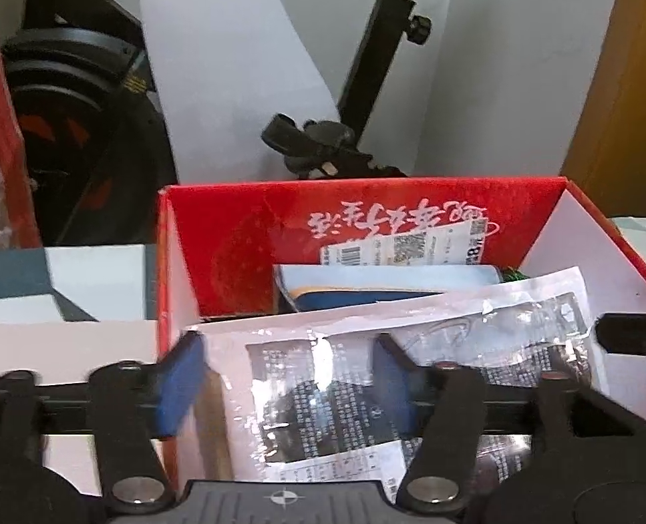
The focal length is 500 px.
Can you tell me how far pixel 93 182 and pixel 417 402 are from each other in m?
0.876

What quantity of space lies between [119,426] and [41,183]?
90.0 cm

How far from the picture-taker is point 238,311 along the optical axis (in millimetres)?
363

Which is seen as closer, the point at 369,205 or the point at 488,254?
the point at 369,205

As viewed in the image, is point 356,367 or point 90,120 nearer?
point 356,367

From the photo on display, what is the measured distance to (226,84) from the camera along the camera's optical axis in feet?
2.484

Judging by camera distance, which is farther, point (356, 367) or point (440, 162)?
point (440, 162)

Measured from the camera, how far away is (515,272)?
40.0cm

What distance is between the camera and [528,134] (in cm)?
84.2

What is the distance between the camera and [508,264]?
0.398 metres

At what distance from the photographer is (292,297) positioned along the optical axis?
1.021 ft

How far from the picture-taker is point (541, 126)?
802 mm

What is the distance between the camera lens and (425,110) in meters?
1.243

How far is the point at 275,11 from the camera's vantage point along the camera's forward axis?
0.859m

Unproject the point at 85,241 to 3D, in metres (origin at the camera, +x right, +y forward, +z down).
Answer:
(-0.465, 0.905, -0.034)

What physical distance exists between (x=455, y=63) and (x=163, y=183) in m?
0.719

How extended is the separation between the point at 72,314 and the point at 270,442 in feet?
0.743

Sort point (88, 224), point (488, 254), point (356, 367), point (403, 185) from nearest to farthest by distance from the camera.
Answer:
point (356, 367) → point (403, 185) → point (488, 254) → point (88, 224)

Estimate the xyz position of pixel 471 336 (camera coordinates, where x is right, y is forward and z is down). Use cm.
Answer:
(8.8, 28.4, 4.4)

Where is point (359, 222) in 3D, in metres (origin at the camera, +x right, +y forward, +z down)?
(0.025, 0.334, -0.026)

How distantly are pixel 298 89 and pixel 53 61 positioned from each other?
0.433m

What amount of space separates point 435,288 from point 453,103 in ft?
2.930

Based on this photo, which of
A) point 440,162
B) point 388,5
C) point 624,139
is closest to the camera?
point 624,139
